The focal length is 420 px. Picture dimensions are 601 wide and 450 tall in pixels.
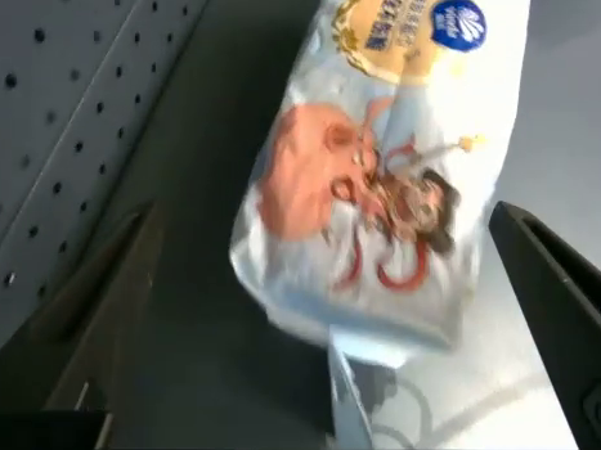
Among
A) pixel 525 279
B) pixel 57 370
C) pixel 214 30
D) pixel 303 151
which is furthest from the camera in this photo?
pixel 214 30

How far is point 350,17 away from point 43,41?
13.7cm

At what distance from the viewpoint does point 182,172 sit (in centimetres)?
24.6

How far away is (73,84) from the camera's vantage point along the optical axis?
0.674 ft

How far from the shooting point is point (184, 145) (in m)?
0.252

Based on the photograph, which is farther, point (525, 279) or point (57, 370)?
point (525, 279)

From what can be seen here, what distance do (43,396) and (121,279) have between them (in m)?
0.033

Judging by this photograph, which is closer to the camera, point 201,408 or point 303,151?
point 303,151

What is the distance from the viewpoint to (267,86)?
262 mm

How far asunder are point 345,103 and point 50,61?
14.4 cm

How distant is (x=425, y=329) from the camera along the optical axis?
0.347 ft

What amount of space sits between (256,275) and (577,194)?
170mm

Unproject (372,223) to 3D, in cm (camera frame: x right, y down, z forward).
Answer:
(2.0, 0.0, 11.7)

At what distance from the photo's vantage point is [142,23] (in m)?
0.237

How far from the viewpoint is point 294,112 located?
0.137 m

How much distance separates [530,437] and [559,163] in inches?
5.11

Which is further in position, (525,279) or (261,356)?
(261,356)

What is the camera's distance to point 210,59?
274 millimetres

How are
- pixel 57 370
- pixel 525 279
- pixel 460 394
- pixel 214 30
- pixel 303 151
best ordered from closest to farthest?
1. pixel 57 370
2. pixel 525 279
3. pixel 303 151
4. pixel 460 394
5. pixel 214 30

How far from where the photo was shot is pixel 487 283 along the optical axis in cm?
19.8

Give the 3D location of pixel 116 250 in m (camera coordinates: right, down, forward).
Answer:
(-0.044, 0.006, 0.102)

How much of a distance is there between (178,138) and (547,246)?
0.209 m

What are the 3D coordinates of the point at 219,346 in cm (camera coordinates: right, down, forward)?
(-4.0, 6.1, 20.9)
